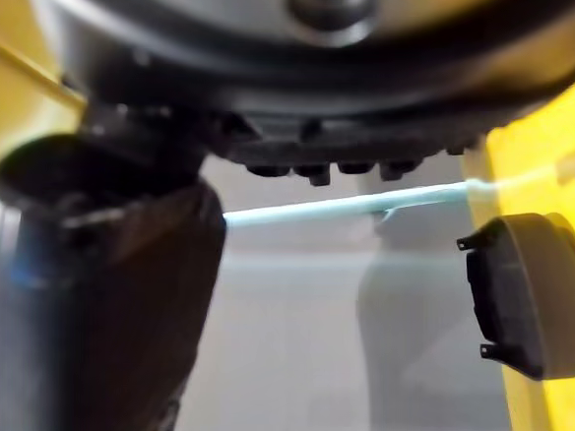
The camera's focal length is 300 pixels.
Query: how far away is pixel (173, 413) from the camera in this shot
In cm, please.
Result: That's 6.7 cm.
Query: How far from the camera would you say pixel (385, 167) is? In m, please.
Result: Somewhere near 0.083 m.
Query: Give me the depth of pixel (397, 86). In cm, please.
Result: I'd say 5.1 cm.
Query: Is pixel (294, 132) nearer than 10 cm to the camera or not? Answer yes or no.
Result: yes
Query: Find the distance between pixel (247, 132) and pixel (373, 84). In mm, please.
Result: About 28 mm apart.
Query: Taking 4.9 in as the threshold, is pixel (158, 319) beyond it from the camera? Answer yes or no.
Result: no
